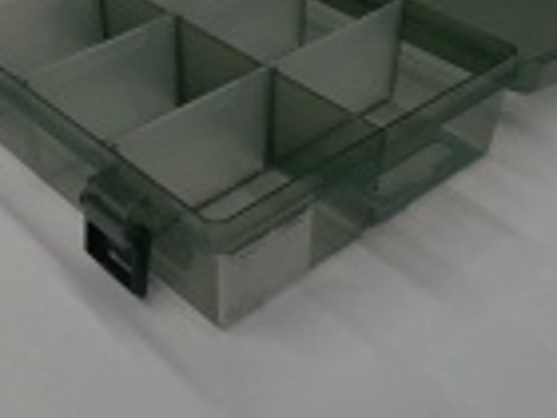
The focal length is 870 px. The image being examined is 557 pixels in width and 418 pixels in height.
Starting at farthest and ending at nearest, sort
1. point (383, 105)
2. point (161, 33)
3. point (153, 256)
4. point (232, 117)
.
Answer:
point (383, 105)
point (161, 33)
point (232, 117)
point (153, 256)

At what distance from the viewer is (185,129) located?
0.871 ft

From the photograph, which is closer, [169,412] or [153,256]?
[169,412]

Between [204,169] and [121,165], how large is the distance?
0.150ft

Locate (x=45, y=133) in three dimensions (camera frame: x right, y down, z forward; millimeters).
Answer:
(-75, -24, 274)

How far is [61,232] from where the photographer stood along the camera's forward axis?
0.916 feet

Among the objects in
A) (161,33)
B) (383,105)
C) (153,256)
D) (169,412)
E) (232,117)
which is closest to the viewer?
(169,412)

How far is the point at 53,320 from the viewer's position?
0.820 ft

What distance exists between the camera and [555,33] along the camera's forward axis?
36.9cm

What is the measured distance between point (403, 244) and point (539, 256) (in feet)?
0.133

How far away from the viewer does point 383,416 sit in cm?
22.6

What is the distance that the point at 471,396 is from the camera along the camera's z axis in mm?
232

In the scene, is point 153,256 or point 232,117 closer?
point 153,256

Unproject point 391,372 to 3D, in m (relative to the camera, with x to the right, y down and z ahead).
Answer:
(0.030, 0.045, 0.238)

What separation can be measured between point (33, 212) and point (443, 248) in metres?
0.134

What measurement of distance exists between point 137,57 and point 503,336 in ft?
0.502

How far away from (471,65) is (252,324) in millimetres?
121

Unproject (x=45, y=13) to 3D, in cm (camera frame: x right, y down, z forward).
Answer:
(-8.8, -7.3, 32.4)

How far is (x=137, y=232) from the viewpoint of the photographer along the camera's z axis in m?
0.240

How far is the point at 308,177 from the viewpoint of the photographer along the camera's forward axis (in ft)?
0.782

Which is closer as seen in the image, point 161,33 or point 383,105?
point 161,33

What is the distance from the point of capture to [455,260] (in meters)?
0.273

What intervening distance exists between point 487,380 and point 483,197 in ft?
0.258
